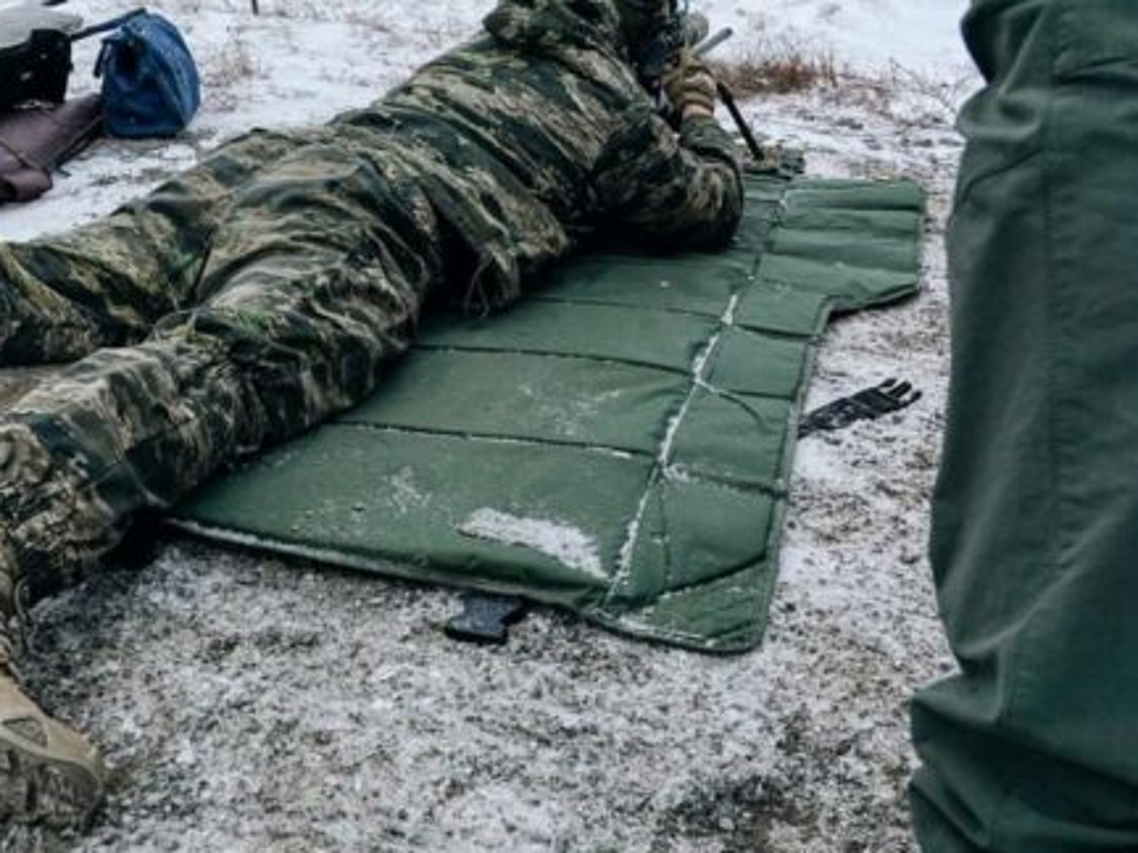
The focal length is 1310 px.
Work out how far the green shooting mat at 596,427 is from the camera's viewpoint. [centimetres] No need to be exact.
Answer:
138 cm.
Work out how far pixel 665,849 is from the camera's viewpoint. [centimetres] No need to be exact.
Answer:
95 cm.
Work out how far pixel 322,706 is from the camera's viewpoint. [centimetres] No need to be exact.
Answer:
107 cm.
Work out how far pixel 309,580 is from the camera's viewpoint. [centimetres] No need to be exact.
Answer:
121 cm.
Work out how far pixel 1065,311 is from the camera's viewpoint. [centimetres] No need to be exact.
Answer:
66 cm.
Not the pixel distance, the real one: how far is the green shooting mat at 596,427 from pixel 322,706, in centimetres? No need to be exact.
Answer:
47 cm.
